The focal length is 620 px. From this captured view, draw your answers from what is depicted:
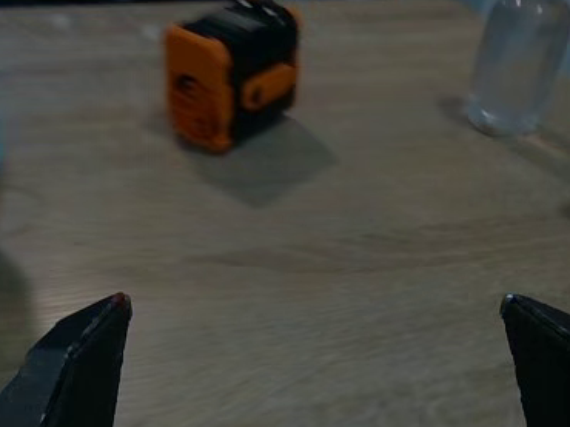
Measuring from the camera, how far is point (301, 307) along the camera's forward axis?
262 millimetres

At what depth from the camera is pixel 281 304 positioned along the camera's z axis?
0.262 metres

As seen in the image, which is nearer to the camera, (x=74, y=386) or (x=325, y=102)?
(x=74, y=386)

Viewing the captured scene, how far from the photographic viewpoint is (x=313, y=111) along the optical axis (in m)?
0.416

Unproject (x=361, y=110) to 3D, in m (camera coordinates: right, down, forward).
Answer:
(0.052, -0.070, 0.427)

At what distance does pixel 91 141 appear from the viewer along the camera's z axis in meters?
0.358

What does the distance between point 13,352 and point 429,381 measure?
0.524ft

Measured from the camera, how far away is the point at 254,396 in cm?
22.2

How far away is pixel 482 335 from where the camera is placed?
26.2 centimetres

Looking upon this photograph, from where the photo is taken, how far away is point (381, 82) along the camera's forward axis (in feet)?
1.536

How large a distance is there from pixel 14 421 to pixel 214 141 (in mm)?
293

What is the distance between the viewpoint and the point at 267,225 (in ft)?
1.003

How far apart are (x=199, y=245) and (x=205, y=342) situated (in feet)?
0.198

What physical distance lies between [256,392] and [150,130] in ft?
0.672

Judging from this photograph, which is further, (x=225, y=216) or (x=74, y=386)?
(x=225, y=216)

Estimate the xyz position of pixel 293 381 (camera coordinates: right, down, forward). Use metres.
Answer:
(0.003, 0.064, 0.230)

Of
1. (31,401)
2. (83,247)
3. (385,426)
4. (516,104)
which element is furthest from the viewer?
(516,104)

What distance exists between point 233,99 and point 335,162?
7.0 cm

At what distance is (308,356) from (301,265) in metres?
0.054

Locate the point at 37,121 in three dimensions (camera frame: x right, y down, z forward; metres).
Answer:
(-0.151, -0.056, 0.373)

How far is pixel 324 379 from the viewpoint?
0.761ft

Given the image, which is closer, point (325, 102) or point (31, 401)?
point (31, 401)

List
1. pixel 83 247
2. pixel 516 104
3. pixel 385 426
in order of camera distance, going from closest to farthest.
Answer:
pixel 385 426, pixel 83 247, pixel 516 104
